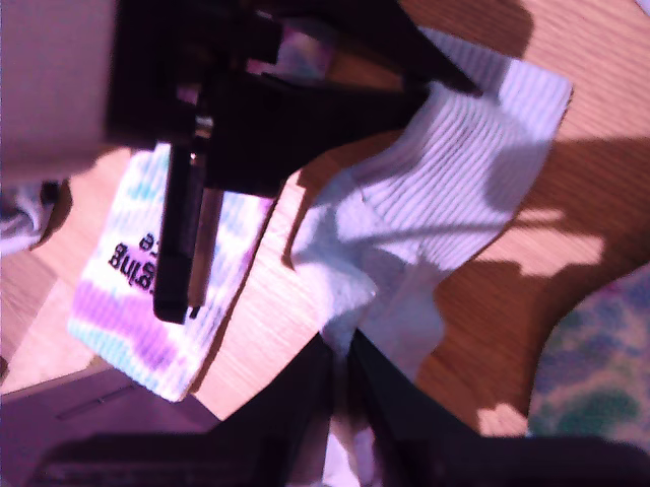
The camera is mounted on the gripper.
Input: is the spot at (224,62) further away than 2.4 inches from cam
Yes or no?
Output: Yes
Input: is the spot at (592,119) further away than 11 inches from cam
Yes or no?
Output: No
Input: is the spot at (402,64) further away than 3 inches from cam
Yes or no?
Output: Yes
